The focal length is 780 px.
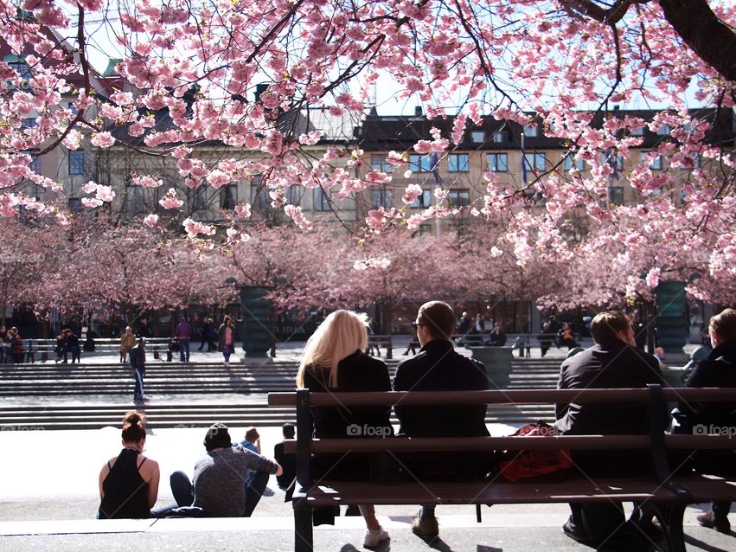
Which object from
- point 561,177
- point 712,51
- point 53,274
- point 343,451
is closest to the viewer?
point 343,451

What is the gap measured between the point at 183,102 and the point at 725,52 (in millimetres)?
5145

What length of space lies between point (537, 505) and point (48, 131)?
7.04 m

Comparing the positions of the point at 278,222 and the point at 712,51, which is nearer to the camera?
the point at 712,51

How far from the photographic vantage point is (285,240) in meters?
39.0

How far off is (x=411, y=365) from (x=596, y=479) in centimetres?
121

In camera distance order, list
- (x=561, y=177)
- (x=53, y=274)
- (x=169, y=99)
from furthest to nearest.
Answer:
(x=53, y=274) → (x=561, y=177) → (x=169, y=99)

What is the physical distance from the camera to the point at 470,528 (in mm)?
4995

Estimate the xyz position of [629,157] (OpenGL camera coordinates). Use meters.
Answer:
(3.61, 1.65, -10.84)

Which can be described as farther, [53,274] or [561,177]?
[53,274]

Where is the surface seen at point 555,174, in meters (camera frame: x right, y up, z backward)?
(2.39, 1.30, -9.97)

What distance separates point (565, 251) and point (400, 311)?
3318 centimetres

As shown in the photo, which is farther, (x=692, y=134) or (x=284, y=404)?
(x=692, y=134)

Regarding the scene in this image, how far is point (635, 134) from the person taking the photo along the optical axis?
14.2 meters

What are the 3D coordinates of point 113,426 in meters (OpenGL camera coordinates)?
(-5.64, -3.33, -17.14)

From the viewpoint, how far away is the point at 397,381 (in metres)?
4.56

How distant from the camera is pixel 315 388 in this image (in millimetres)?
4479

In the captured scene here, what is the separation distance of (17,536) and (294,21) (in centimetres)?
466

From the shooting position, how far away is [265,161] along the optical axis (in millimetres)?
9024

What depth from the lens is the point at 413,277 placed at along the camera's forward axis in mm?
37867

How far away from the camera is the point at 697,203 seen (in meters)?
12.3

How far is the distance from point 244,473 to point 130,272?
99.3ft

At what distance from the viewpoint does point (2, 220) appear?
131 feet
